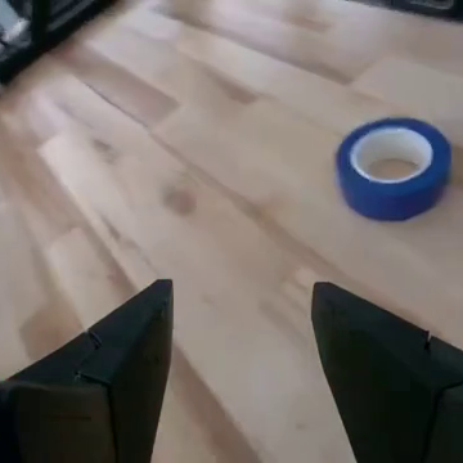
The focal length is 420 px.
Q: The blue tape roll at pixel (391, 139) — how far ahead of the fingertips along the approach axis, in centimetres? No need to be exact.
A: Roughly 17 centimetres
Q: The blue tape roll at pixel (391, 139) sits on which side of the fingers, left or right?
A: Right
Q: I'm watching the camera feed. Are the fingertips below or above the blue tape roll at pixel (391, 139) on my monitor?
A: Below
